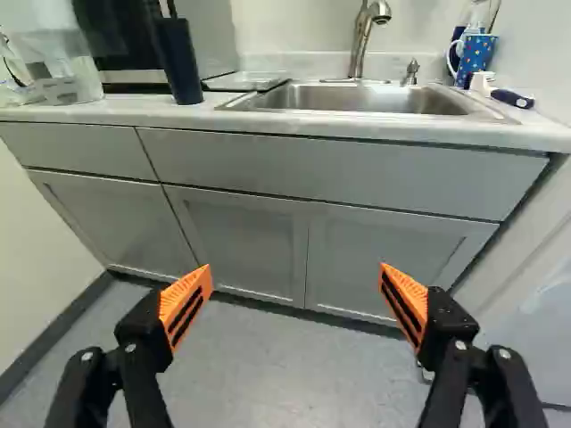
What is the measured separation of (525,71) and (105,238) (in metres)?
1.447

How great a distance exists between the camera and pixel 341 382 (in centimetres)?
74.4

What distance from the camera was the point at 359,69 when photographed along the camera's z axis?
2.472 ft

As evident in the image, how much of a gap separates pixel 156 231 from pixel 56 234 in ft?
1.699

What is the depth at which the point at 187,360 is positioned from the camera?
797mm

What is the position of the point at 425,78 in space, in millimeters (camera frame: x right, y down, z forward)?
(496, -567, 798)

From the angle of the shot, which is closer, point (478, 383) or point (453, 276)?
point (478, 383)

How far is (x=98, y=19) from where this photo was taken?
55.4 cm

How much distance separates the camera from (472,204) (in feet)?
1.528

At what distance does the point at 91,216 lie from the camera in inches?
30.19

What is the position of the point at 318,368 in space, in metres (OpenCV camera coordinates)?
(0.082, 0.528, 0.778)

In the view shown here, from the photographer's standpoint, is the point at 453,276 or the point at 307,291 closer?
the point at 453,276

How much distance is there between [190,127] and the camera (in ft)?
1.634

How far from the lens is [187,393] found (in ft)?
2.363

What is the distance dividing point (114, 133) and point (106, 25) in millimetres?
323

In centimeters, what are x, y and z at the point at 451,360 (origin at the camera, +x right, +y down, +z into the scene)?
(7.3, 6.3, 9.8)

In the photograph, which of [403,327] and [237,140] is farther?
[237,140]

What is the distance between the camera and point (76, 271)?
94.8 cm

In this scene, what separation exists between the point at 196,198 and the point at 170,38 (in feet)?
1.220

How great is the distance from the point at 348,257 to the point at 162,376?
794mm

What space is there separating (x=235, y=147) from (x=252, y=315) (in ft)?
2.384

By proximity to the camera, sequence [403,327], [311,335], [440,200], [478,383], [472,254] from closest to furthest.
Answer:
[478,383] → [403,327] → [440,200] → [472,254] → [311,335]

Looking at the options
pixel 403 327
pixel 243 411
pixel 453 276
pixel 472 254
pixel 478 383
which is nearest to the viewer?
pixel 478 383
